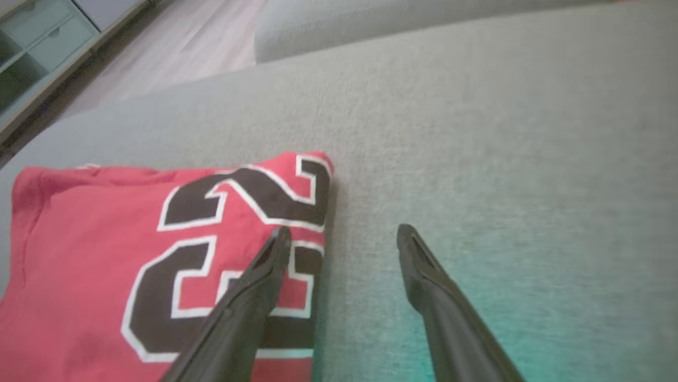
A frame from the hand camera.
range delta the spot at 92,67 minus the spot at 608,99: 69.7 inches
sensor-to-spot at 214,105 distance: 9.3 inches
camera range to the spot at 529,94: 5.5 inches
range the spot at 529,94 to the spot at 180,124: 10.2 inches
relative depth the spot at 180,124 wrt the spot at 339,358: 5.5 inches
d(the spot at 602,131, the spot at 92,67): 108.2 inches
